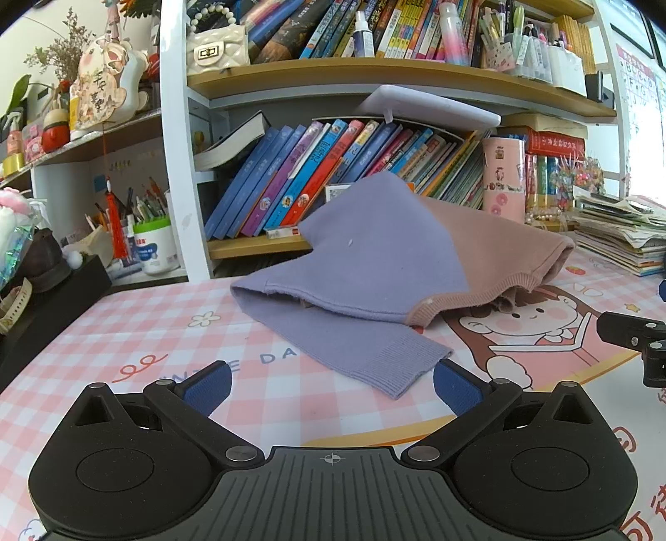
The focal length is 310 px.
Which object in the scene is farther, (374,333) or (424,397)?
(374,333)

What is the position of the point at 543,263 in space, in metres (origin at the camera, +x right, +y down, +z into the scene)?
(0.213, -0.024, 0.263)

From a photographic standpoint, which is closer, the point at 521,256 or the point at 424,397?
the point at 424,397

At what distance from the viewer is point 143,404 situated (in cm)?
7.7

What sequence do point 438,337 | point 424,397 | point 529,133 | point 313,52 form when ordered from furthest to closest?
point 529,133 → point 313,52 → point 438,337 → point 424,397

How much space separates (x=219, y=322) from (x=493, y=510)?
33.2 centimetres

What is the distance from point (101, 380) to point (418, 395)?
28.7cm

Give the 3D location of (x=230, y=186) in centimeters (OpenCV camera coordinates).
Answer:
(-18.2, -17.7, 50.7)

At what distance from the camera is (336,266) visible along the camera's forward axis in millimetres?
363

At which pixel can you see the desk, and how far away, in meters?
(125,333), 0.317 meters

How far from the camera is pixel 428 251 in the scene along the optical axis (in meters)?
0.323

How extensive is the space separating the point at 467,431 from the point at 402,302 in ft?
0.751

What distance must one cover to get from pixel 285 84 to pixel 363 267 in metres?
0.375

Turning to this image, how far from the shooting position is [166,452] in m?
0.055

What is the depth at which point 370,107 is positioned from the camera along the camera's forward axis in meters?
0.451

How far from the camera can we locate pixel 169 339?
0.991 ft

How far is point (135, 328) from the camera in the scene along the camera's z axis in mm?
328

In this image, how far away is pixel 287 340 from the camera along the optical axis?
28.9cm
